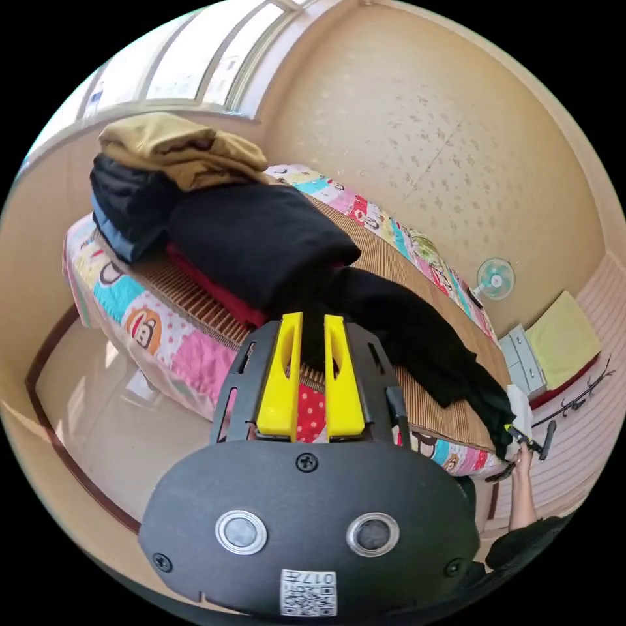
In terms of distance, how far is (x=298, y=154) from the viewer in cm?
150.4

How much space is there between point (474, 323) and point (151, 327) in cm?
175.8

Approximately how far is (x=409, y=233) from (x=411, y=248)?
0.37m

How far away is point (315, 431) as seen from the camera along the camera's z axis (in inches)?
11.56

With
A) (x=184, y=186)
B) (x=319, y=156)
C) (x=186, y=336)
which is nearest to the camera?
(x=184, y=186)

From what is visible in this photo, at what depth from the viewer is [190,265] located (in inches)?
12.64

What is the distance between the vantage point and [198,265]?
245 millimetres

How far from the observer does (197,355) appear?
10.66 inches

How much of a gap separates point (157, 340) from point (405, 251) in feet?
4.73

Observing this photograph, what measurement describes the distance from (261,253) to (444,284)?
148.8 centimetres

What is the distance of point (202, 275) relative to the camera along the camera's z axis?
0.31 metres

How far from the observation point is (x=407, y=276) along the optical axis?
2.887 ft

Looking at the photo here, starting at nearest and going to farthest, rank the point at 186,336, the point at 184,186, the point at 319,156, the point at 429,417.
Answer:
the point at 184,186 < the point at 186,336 < the point at 429,417 < the point at 319,156

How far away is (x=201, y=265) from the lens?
0.24 meters

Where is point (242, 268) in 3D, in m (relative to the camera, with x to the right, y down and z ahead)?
(-0.104, -0.070, 0.239)

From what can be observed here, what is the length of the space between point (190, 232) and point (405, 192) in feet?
6.62

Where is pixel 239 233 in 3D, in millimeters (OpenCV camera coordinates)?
(-112, -124, 237)

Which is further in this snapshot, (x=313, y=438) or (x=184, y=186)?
(x=313, y=438)

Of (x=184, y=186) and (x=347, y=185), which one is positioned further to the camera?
(x=347, y=185)

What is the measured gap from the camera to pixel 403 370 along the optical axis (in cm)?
44.9

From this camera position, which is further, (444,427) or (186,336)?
(444,427)

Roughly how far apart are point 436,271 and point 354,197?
1.04 m

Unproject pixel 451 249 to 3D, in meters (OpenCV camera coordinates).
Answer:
(1.524, -0.786, 1.656)
